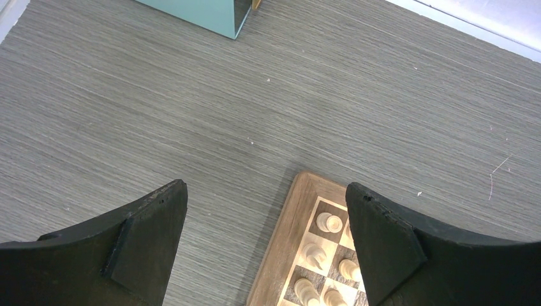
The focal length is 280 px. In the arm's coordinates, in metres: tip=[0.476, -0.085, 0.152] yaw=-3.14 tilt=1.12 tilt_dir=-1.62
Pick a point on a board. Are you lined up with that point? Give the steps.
Board: pixel (316, 196)
Where the gripper would land, going straight down: (253, 203)
Error right in the image ≈ 0.057 m
Error up in the image ≈ 0.006 m
Image right, in the arm's axes = (cos(yaw), sin(yaw)) = (cos(-3.14), sin(-3.14)) = (-1.000, -0.002)
Image up, in the arm's axes = (-sin(yaw), cos(yaw)) = (0.002, -1.000)
Move = error right × image right + error up × image up = 0.057 × (-1.000, -0.002) + 0.006 × (0.002, -1.000) = (-0.057, -0.006) m
New position = tip + move = (0.476, -0.085) + (-0.057, -0.006) = (0.419, -0.091) m
Length of the move = √((-0.057)² + (-0.006)²) = 0.057 m
Lined up (within 0.02 m)? 0.057 ≥ 0.02, so no
